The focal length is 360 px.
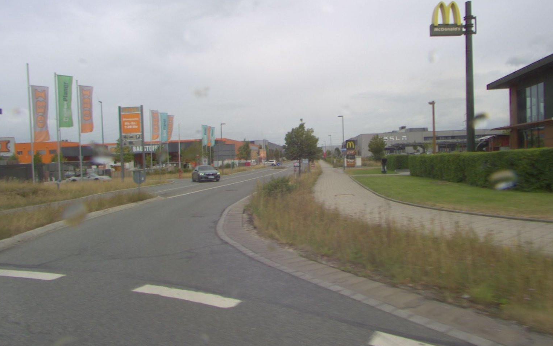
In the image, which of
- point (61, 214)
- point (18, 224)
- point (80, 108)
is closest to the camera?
point (18, 224)

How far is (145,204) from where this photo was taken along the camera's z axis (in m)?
15.5

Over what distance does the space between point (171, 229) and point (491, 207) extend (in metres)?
8.79

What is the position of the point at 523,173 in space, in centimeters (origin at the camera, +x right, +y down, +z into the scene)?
(911, 2, 1284)

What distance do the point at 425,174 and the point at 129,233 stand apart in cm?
2119

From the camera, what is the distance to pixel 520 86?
38.3 meters

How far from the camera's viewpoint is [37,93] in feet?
94.4

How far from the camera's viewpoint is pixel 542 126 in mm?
34434

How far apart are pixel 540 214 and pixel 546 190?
521 centimetres

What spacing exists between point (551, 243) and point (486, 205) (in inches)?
185

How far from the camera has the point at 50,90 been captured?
1149 inches

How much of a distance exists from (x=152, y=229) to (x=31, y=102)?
25997mm

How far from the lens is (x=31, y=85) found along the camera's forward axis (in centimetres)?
2851

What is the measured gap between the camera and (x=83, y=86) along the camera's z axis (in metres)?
34.7

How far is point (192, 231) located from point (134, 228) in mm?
1770

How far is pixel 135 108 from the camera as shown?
114ft

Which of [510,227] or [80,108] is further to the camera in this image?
[80,108]

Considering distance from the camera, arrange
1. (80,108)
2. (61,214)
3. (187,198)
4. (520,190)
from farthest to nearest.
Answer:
(80,108), (187,198), (520,190), (61,214)

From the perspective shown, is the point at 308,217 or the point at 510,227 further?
the point at 308,217

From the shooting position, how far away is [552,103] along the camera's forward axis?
3258 cm

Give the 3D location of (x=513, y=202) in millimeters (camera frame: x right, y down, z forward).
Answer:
(7066, 862, 10424)

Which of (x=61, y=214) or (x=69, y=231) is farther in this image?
(x=61, y=214)

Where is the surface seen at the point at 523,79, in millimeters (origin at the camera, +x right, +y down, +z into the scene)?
(26141, -9448, 36667)
